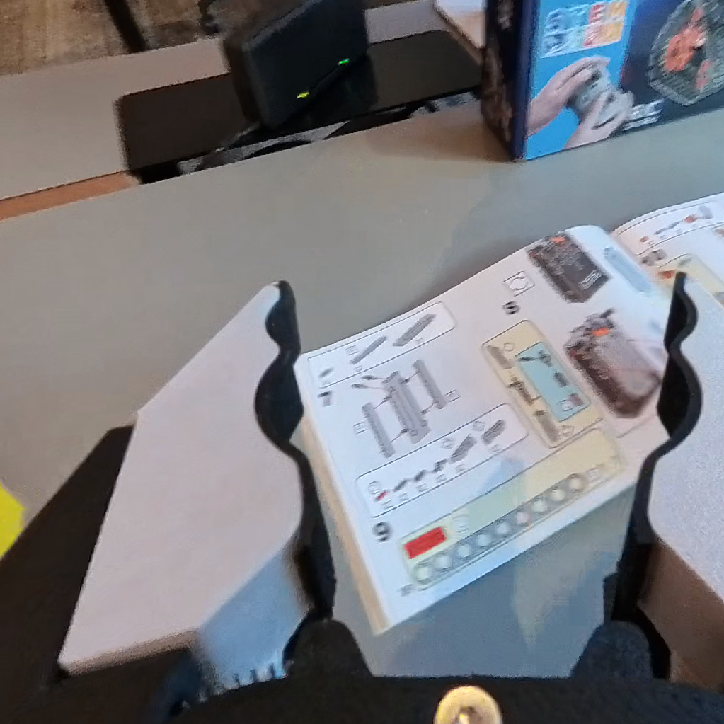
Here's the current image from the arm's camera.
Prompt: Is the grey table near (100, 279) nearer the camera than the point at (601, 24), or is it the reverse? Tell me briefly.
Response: The point at (601, 24).

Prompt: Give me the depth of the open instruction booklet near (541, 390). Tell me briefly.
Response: 23.1 cm from the camera.

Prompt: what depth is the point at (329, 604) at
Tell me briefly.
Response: The point at (329, 604) sits about 8.8 cm away.

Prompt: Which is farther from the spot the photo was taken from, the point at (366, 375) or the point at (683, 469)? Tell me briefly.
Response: The point at (366, 375) is farther.

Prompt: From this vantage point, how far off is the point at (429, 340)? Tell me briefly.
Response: The depth is 26.4 cm.

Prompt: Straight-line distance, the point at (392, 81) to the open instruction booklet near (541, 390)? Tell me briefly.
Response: About 29.4 cm apart.

